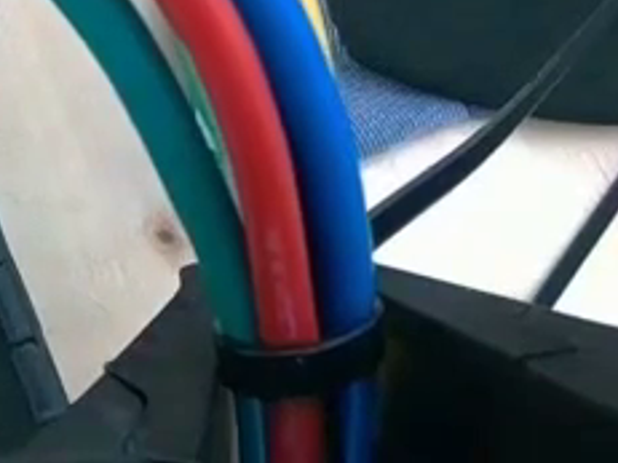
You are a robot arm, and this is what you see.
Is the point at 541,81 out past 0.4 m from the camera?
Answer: no
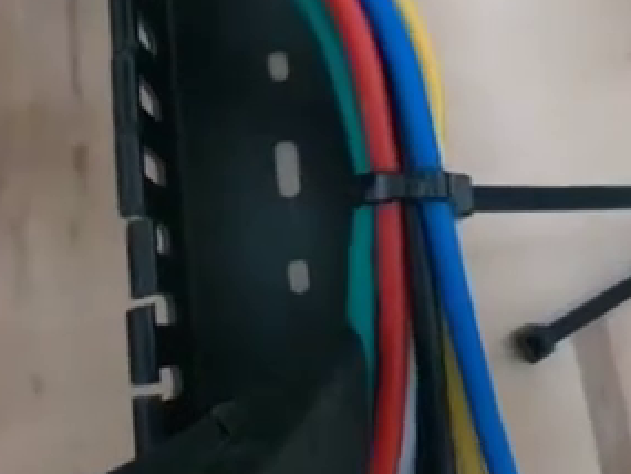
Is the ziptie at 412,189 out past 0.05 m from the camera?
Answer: yes
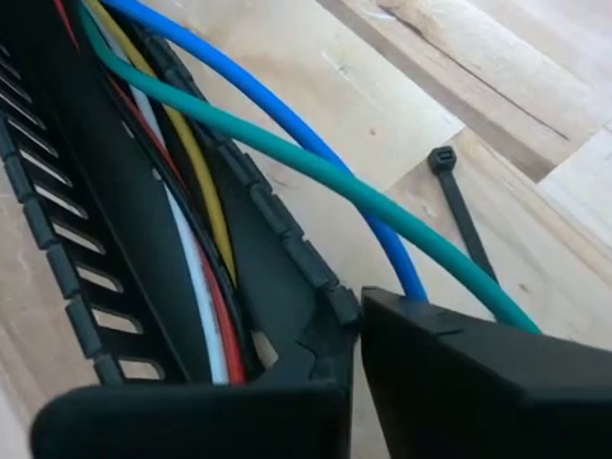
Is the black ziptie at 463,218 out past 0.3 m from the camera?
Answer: no
